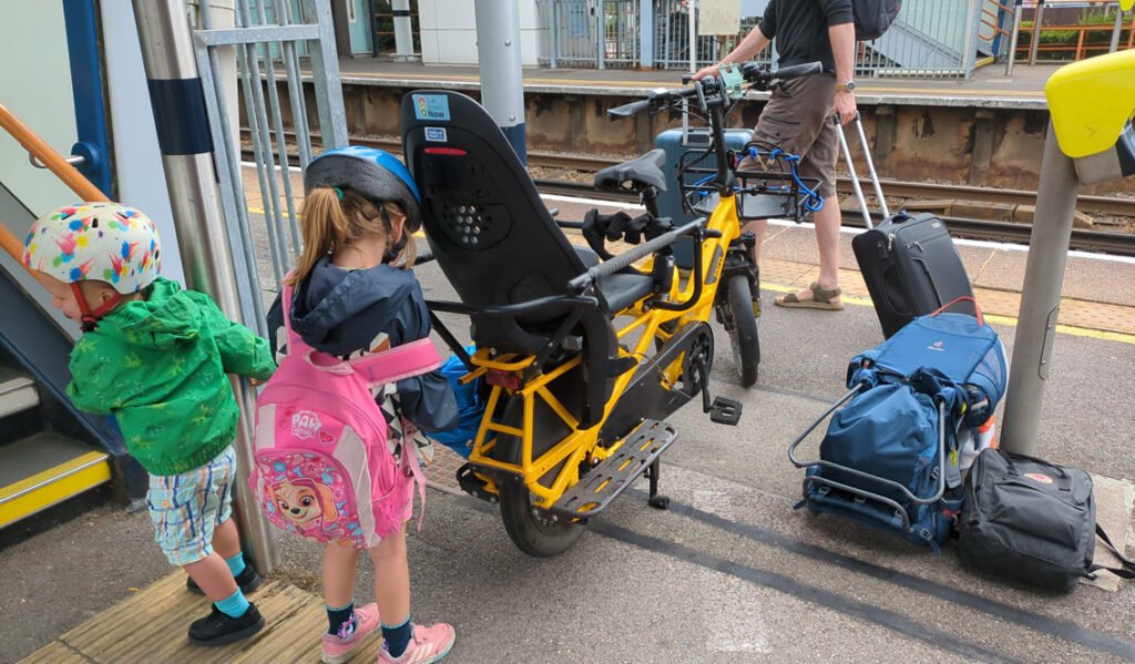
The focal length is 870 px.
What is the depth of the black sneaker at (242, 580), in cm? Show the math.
Edges: (188, 591), (259, 576)
Physical size across the line of sight ≈ 24.0 cm
Apparent size = √((259 - 188)² + (591 - 576)²) = 73 px
Depth = focal length · physical size / apparent size = 870 · 24.0 / 73 = 286.0 cm
